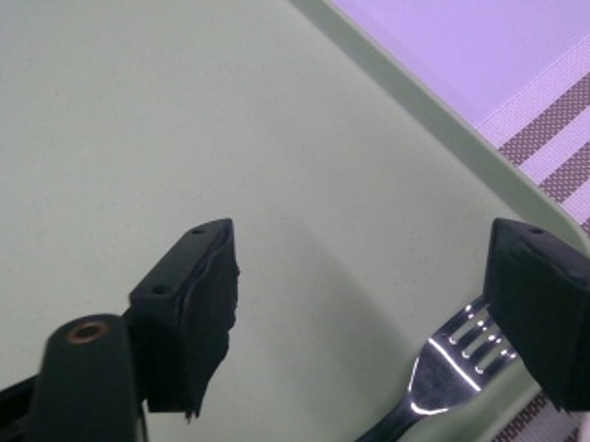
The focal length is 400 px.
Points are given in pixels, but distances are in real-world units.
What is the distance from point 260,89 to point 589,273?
0.516 feet

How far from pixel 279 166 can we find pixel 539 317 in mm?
121

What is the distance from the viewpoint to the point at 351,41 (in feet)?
0.610

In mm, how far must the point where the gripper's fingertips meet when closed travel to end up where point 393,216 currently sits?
56

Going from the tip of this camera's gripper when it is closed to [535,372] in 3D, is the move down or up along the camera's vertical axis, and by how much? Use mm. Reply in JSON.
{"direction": "down", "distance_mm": 24}

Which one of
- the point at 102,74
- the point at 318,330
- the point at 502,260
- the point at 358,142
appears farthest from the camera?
the point at 102,74

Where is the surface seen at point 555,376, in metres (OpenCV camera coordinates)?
(0.049, 0.029, 0.071)

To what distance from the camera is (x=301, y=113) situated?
0.183 metres

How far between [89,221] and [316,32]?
13.7 cm

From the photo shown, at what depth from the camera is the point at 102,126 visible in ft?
0.629

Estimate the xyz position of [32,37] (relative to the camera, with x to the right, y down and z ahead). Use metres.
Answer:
(-0.135, -0.095, 0.216)

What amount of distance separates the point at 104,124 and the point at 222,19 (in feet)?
0.260

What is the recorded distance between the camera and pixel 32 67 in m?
0.209

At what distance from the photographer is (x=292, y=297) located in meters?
0.155

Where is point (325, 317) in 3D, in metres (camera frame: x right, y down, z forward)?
(0.012, 0.037, 0.151)

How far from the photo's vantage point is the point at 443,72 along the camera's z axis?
0.610 feet

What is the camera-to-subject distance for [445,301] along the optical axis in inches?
5.83

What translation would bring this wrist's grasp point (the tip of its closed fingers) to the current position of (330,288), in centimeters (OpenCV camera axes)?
(-0.3, 2.0, 4.3)

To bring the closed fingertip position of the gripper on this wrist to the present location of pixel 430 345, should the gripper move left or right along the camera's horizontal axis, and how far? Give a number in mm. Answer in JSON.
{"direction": "right", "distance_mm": 32}

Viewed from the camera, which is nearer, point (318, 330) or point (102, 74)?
point (318, 330)

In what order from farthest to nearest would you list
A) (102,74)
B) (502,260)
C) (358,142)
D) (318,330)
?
(102,74)
(358,142)
(318,330)
(502,260)

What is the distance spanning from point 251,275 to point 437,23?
15.5 cm

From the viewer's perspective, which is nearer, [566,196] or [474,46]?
[566,196]

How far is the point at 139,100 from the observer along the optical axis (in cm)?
19.5

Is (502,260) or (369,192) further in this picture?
(369,192)

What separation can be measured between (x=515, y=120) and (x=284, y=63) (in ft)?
0.362

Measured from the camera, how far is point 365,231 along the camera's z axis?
0.161m
